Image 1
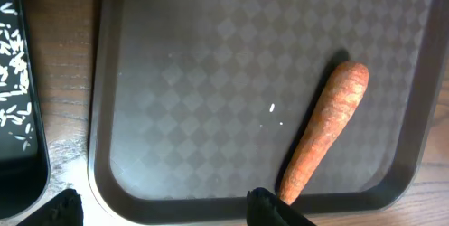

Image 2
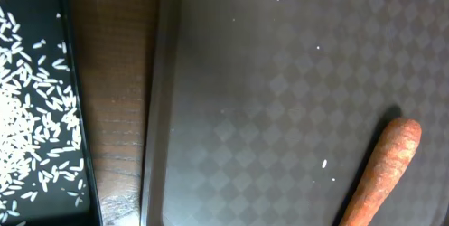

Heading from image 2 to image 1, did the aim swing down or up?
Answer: Down
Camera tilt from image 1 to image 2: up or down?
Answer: Up
